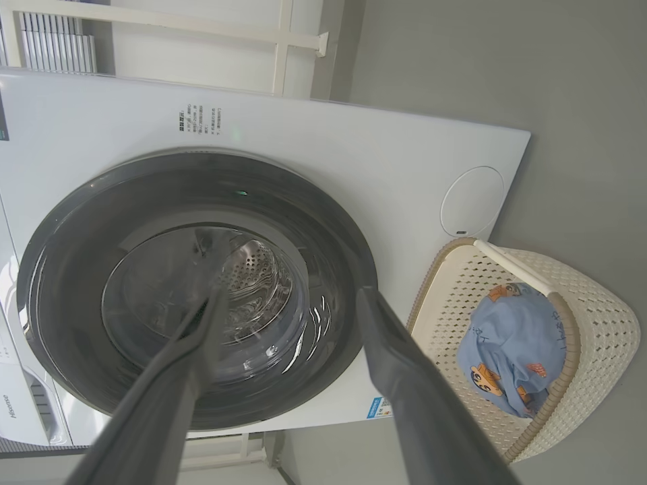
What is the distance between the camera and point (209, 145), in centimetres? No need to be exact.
around 36 cm
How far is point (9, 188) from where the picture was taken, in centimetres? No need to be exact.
around 31 cm
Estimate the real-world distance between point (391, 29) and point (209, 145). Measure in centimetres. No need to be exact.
around 71 cm
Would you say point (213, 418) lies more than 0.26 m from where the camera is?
yes
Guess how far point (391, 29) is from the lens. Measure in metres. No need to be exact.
around 0.85 m
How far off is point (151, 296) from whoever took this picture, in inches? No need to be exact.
around 17 in
